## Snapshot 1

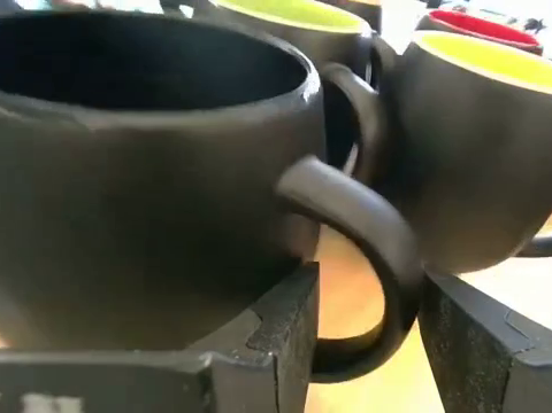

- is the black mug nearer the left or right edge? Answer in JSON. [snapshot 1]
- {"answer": "right"}
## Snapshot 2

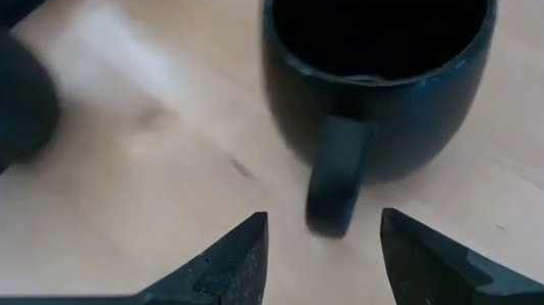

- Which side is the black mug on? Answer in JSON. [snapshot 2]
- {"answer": "right"}
